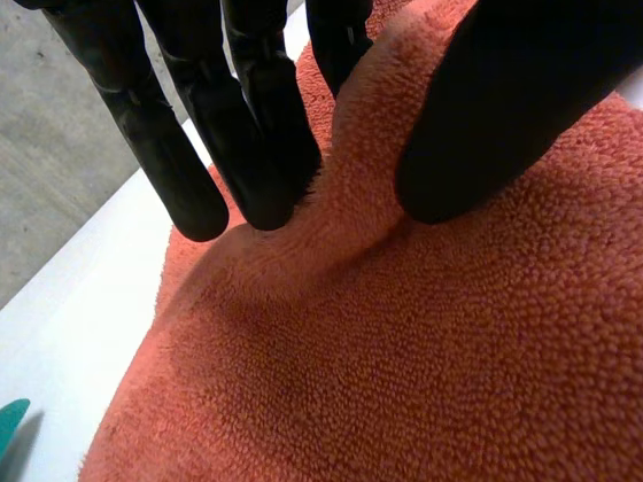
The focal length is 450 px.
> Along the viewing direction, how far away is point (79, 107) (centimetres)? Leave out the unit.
50
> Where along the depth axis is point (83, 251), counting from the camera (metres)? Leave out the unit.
0.41
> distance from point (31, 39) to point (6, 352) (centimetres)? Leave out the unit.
33
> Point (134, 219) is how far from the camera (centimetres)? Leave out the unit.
37
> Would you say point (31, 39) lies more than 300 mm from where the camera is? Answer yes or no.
yes
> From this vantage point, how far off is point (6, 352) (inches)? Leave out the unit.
13
